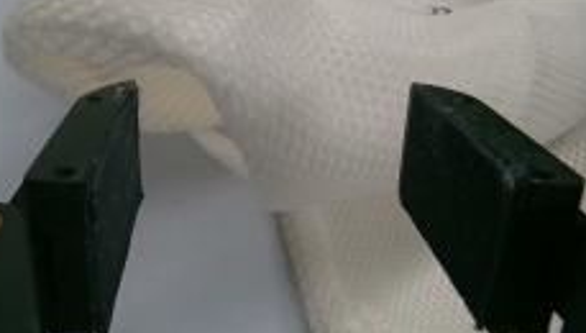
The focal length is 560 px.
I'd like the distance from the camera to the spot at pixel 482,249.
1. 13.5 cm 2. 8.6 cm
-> 2.
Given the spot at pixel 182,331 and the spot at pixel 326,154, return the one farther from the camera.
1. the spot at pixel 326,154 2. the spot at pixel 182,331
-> 2.
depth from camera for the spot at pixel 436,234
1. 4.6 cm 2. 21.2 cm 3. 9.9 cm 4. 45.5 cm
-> 3.
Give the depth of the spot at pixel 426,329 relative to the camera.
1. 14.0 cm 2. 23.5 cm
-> 2.
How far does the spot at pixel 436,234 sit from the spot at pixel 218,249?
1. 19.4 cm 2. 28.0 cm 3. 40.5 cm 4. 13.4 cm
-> 4.
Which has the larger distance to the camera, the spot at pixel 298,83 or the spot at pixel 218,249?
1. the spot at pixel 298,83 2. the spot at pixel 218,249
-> 2.
